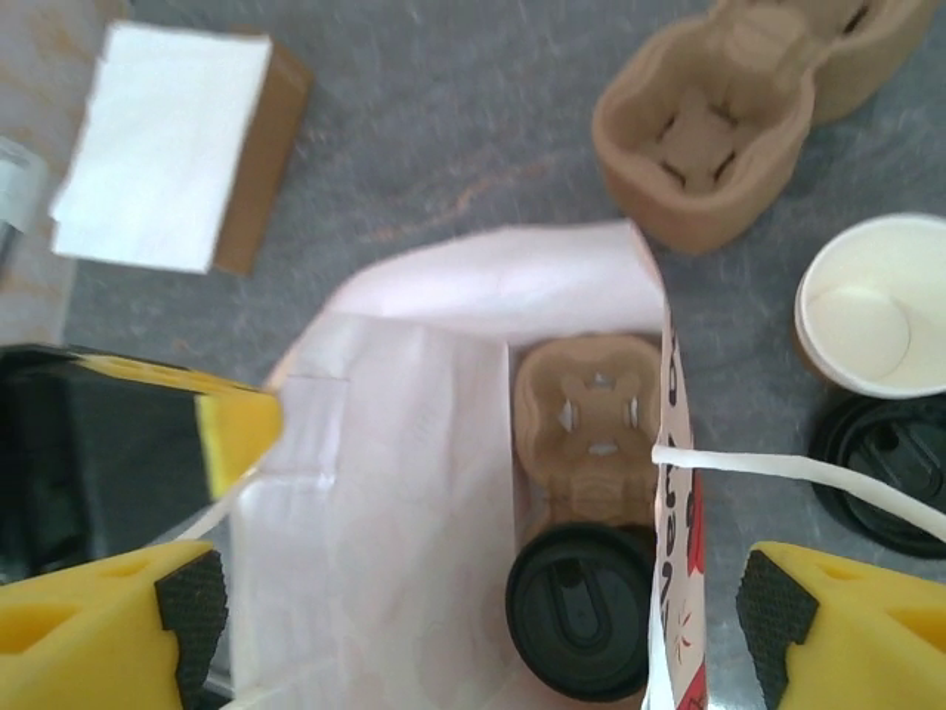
Were the loose black lid at (887, 460) moved across to the gripper's other side, would it appear right of the gripper in the image?
Answer:
No
Is the loose black lid at (887, 460) in the direction the gripper goes when it moves right in the camera image?
Answer:
Yes
With y measured upward from the image's bottom edge, which of the takeout coffee at (875, 309) or the loose black lid at (887, 460) comes first when sorting by y descending?
Answer:
The takeout coffee
